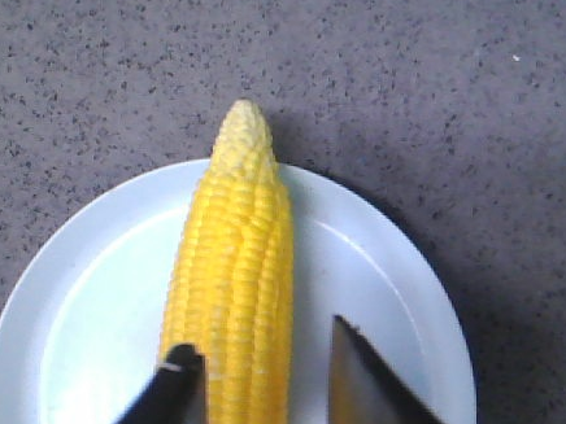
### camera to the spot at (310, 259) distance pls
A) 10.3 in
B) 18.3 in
A

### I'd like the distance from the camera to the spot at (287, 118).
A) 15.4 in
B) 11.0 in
B

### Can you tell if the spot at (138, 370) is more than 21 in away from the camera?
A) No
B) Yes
A

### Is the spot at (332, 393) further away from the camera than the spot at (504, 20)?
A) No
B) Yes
A

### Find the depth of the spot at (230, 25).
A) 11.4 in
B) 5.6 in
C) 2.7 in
A

